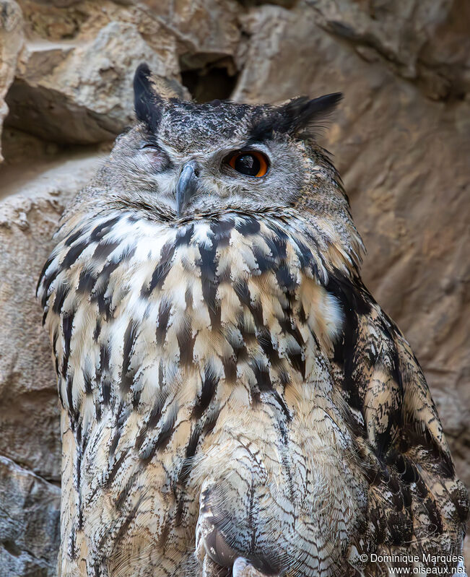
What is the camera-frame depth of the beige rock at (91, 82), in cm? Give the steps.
Edges: (5, 123), (176, 57)
Physical span parallel to the image plane ≈ 11.4 cm
Apparent span = sqrt((176 - 5)^2 + (123 - 57)^2) = 183 px
Focal length ≈ 9100 px
Depth = focal length * physical span / apparent span = 9100 * 11.4 / 183 = 566.9 cm
